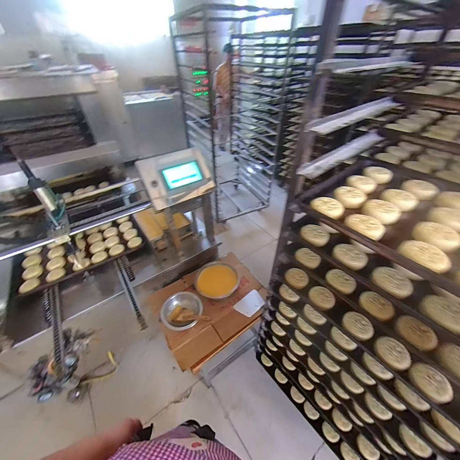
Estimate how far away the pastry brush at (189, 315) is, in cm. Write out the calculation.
Edges: (168, 318), (210, 318)
True size parallel to the image plane ~ 19.1 cm
Apparent size = 210 - 168 = 42 px
Focal length ~ 210 px
Depth = focal length * true size / apparent size = 210 * 19.1 / 42 = 95.5 cm
